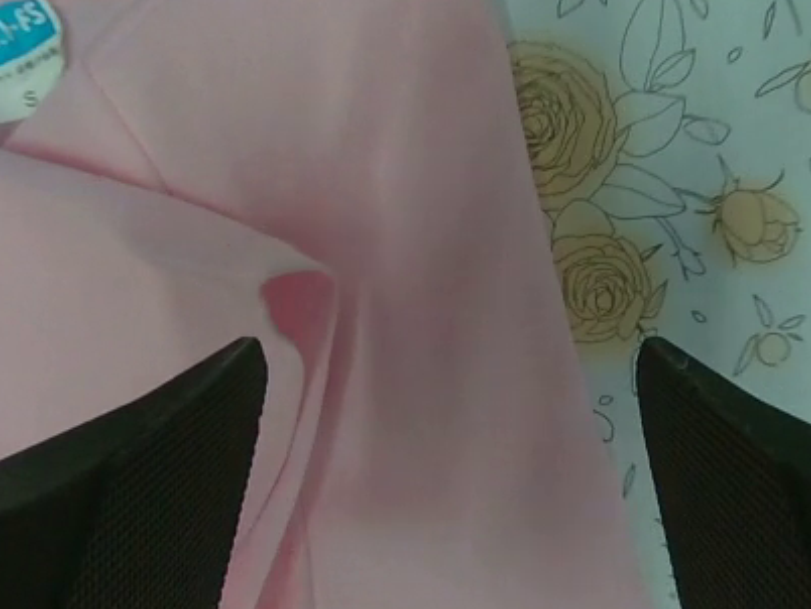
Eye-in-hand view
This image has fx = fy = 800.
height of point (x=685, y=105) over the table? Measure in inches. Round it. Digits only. 0
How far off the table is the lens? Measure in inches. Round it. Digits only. 7
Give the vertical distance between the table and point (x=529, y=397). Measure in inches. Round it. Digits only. 0
